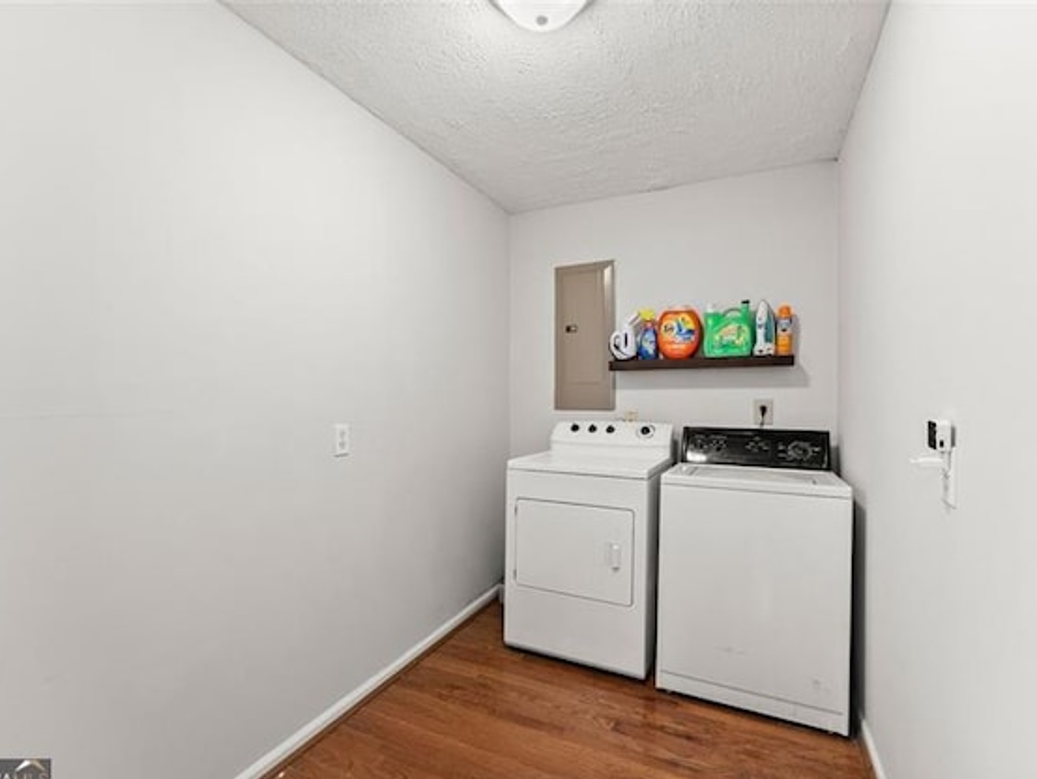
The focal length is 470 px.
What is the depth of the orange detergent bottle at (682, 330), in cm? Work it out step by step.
Opposite edges: (679, 307), (679, 360)
True size ≈ 28.5 cm
Apparent size = 360 - 307 = 53 px
Depth = focal length * true size / apparent size = 470 * 28.5 / 53 = 252.7 cm
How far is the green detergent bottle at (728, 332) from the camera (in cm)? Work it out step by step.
Opposite edges: (741, 301), (741, 357)
True size ≈ 29.0 cm
Apparent size = 357 - 301 = 56 px
Depth = focal length * true size / apparent size = 470 * 29.0 / 56 = 243.4 cm
